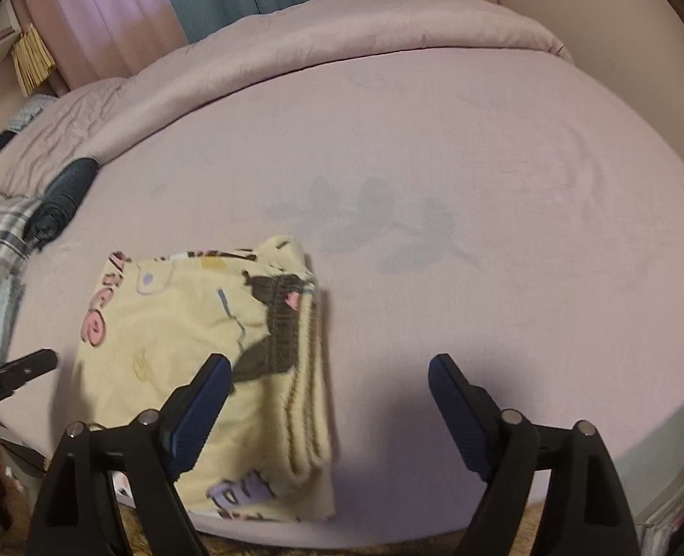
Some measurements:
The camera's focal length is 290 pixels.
- Say the depth of the spot at pixel (283, 164). Roughly is fine.
- Roughly 280 millimetres.
- Say the depth of the spot at pixel (358, 66). Roughly is fine.
- Roughly 413 millimetres.
- Say the depth of the spot at pixel (83, 315). Roughly is fine.
- Roughly 235 millimetres.
